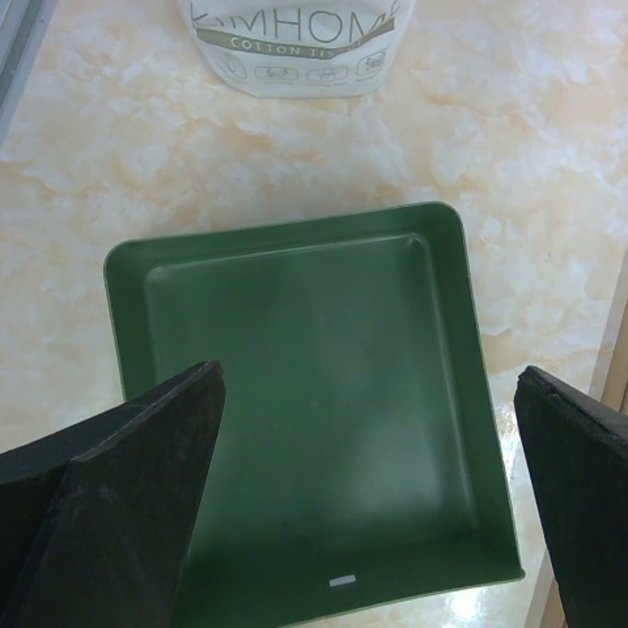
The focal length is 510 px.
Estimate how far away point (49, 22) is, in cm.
30.6
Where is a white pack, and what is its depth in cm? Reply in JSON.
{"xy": [287, 49], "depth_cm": 26.4}
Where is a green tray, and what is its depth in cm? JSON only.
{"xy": [353, 496], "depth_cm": 30.7}
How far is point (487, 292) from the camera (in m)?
0.330
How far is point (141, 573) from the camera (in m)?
0.098
